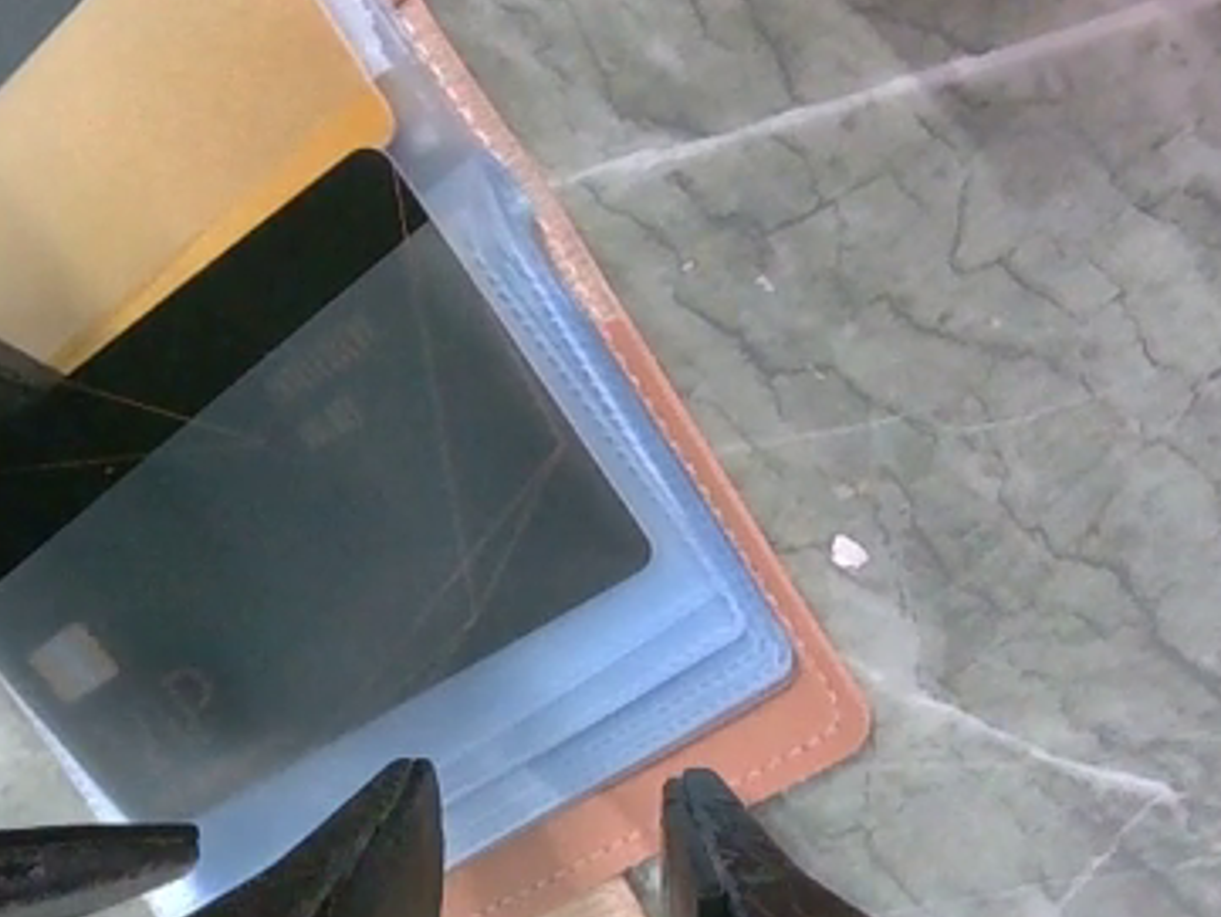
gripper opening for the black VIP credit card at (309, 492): 6 cm.
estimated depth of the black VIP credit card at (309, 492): 16 cm.
